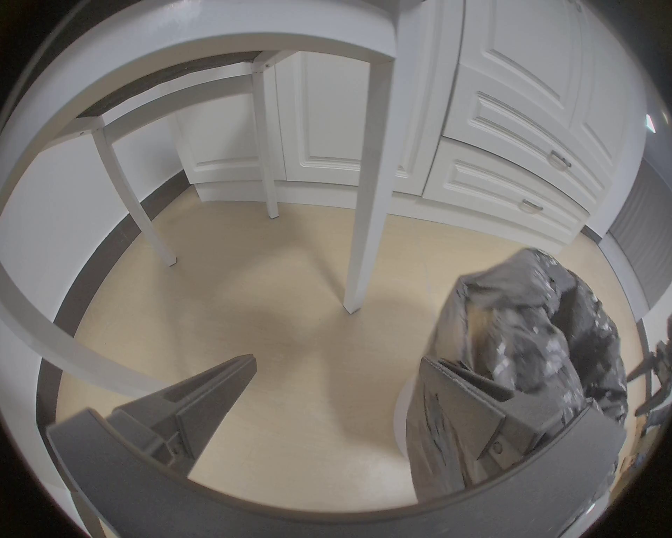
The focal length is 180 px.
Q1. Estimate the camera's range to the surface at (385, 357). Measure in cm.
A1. ~28.6 centimetres.

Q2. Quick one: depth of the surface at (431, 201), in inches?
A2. ~19.4 inches.

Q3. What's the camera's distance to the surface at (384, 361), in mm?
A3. ~281 millimetres.

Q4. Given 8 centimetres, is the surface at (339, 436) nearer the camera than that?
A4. Nope.

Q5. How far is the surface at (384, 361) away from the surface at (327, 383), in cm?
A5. ~10.1 centimetres.

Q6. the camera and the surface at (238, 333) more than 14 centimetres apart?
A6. Yep.

